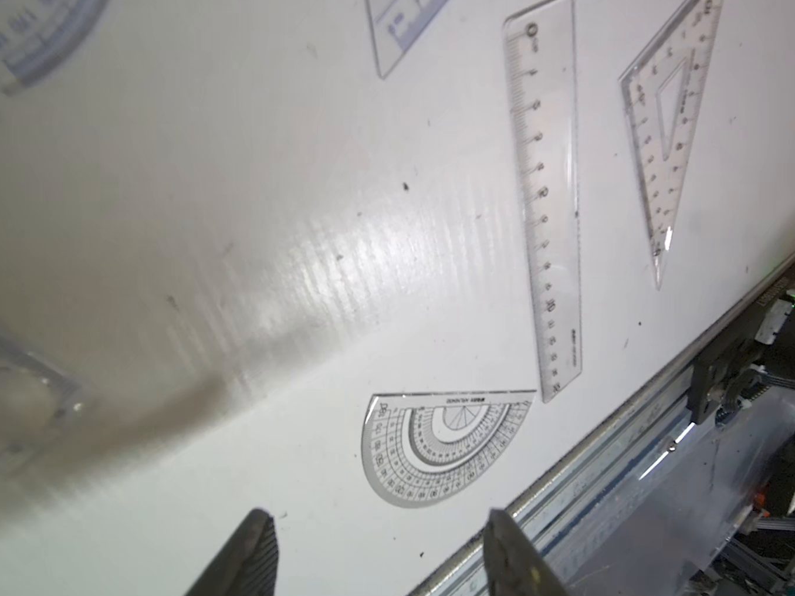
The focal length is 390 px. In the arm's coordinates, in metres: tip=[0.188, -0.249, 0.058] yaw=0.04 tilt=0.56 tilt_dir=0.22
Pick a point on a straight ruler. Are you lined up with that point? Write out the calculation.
Straight ruler: at (540, 28)
Going straight down, the gripper lands at: (309, 425)
Gap right in the picture ≈ 0.083 m
Gap up in the picture ≈ 0.113 m
Picture right, in the arm's axes = (cos(yaw), sin(yaw)) = (cos(0.04), sin(0.04)) = (0.999, 0.040)
Picture up, in the arm's axes = (-sin(yaw), cos(yaw)) = (-0.040, 0.999)
Move = gap right × picture right + gap up × picture up = 0.083 × (0.999, 0.040) + 0.113 × (-0.040, 0.999) = (0.078, 0.116) m
Target = tip + move = (0.188, -0.249) + (0.078, 0.116) = (0.266, -0.133) m
Distance to move = √(0.078² + 0.116²) = 0.140 m
Lined up (within 0.02 m)? 0.140 ≥ 0.02, so no
